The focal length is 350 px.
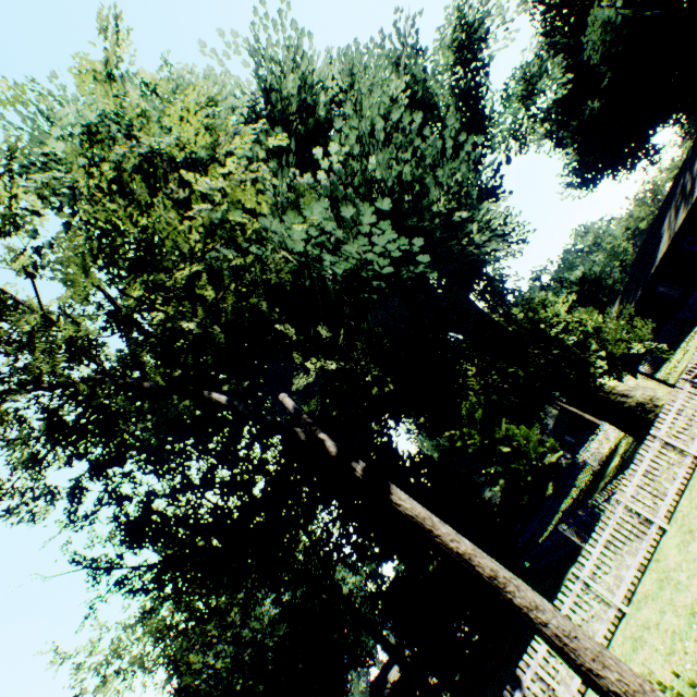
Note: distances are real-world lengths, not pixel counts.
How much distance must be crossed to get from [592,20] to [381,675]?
258 ft

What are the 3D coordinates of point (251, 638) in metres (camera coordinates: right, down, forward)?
(-9.65, 28.73, 34.50)

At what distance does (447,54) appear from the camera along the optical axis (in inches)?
1038

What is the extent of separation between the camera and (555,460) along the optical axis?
4312 centimetres

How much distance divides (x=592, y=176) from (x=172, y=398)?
47.7 meters

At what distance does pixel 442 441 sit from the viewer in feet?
209

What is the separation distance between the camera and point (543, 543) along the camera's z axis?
21422 millimetres

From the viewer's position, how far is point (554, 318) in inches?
661

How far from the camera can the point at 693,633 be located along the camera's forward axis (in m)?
5.95

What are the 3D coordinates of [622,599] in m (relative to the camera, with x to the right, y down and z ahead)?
(7.01, 6.43, 8.92)

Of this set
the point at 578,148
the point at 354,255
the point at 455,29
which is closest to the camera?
the point at 354,255

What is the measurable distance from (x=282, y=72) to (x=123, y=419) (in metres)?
21.7

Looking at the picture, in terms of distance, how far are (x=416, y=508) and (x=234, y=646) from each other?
3891 cm

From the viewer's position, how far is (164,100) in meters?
10.1

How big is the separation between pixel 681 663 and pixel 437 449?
62.6 metres

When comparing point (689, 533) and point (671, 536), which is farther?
point (671, 536)

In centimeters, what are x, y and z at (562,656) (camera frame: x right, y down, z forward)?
(353, 507, 574)

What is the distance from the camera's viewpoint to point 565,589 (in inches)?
366

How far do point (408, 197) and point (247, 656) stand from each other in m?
42.7

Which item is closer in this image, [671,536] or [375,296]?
[671,536]

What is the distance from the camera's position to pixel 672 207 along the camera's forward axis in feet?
93.8

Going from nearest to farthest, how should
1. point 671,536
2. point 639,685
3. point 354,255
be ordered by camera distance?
point 639,685
point 671,536
point 354,255

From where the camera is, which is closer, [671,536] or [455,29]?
[671,536]
